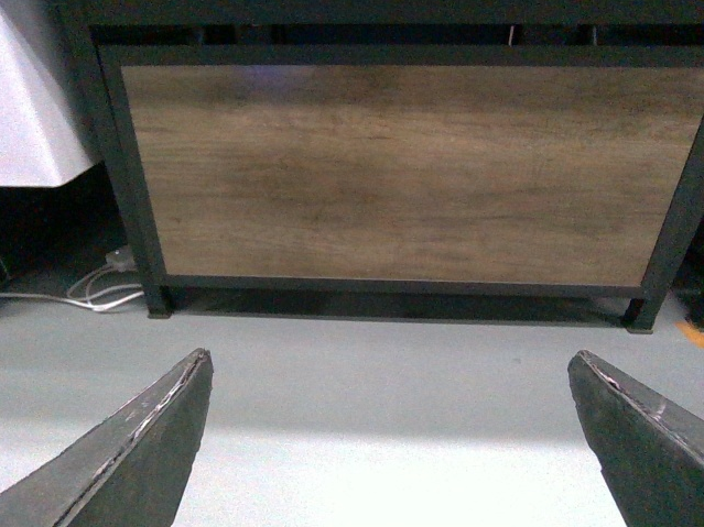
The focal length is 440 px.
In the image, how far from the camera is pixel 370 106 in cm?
69.7

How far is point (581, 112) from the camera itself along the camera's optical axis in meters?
0.69

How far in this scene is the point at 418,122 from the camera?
70.6 cm

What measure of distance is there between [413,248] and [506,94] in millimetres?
302

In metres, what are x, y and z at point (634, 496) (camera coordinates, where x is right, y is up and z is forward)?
(0.052, -0.043, 0.080)

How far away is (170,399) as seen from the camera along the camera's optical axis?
0.08 m

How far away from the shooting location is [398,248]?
2.707 feet

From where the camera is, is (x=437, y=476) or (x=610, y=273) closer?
(x=437, y=476)

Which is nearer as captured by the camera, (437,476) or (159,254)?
(437,476)

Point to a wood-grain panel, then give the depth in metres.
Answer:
[396, 168], 0.747 metres

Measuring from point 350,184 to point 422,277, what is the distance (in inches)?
9.24

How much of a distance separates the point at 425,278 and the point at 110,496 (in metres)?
0.81

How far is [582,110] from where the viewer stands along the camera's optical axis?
0.69m

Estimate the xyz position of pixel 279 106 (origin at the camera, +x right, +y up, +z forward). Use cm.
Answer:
(-11.6, 25.2, 70.3)

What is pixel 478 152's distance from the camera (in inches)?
28.61

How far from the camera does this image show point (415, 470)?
0.65m

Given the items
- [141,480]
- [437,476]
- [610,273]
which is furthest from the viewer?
[610,273]
